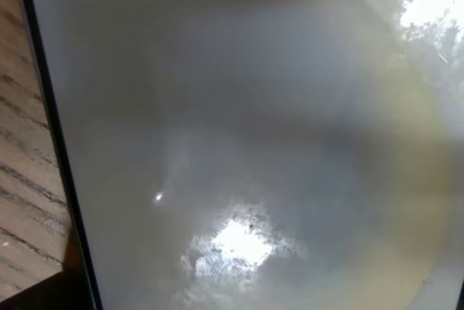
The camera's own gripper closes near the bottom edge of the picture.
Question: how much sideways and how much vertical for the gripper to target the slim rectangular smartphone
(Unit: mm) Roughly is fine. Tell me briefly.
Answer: About 1 mm to the left and 55 mm up.

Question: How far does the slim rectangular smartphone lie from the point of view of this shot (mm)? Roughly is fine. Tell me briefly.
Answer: Roughly 73 mm.

